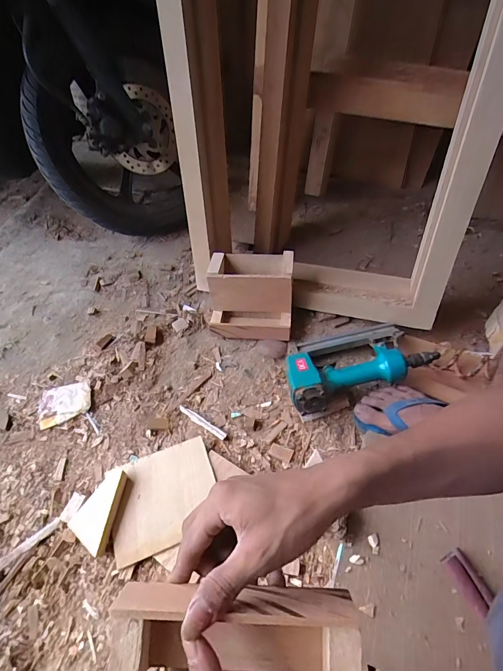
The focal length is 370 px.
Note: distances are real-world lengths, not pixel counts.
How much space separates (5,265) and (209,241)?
60.1 cm

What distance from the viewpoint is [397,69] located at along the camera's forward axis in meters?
0.795

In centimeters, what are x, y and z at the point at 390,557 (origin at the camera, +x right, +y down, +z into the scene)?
(18.0, 28.8, 47.5)

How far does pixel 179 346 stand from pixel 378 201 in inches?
28.44

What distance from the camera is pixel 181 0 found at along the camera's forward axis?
0.570m

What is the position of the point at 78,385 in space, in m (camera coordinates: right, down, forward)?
(-0.343, 0.099, 0.726)

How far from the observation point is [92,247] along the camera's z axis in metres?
1.039

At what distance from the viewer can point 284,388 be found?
2.267ft

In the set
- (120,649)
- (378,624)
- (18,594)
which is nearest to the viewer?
(120,649)

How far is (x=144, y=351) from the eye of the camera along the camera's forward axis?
2.537 feet

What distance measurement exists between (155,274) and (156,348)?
0.835ft

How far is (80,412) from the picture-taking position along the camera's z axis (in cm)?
68.7

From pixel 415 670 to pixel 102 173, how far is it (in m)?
1.365

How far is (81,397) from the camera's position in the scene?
70.6cm

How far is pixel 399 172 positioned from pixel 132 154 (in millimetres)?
730

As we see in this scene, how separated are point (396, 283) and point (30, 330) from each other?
815mm

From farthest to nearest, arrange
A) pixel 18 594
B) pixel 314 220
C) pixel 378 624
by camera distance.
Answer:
pixel 314 220, pixel 18 594, pixel 378 624

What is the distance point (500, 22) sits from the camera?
1.332 ft

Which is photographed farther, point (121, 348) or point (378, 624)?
point (121, 348)

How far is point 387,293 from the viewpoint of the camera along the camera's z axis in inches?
29.01

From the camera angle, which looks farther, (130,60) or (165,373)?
(130,60)

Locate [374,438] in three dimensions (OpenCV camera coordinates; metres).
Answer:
(0.194, 0.163, 0.580)

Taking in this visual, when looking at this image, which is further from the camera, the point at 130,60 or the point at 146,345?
the point at 130,60
